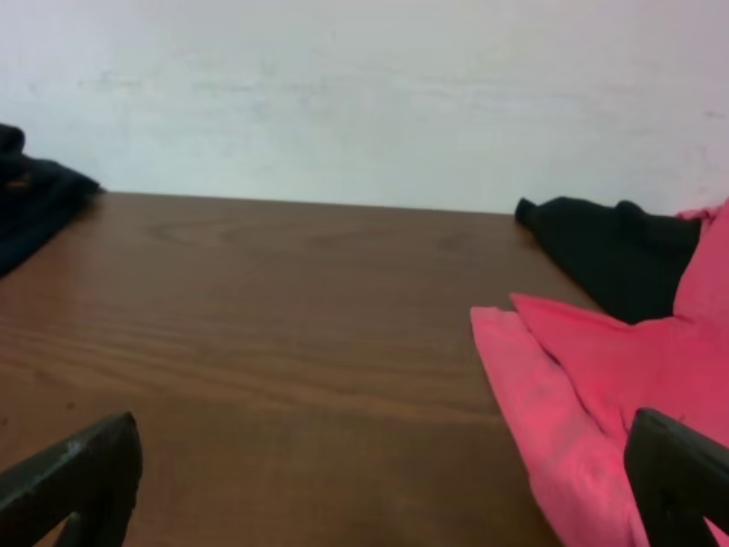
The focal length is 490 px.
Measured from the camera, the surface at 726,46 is 47 cm away.
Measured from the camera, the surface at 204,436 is 31 cm away.
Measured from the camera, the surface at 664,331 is 36 cm away.
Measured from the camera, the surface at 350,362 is 37 cm away.
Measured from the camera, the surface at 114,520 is 9 cm away.
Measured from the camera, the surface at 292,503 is 27 cm away.
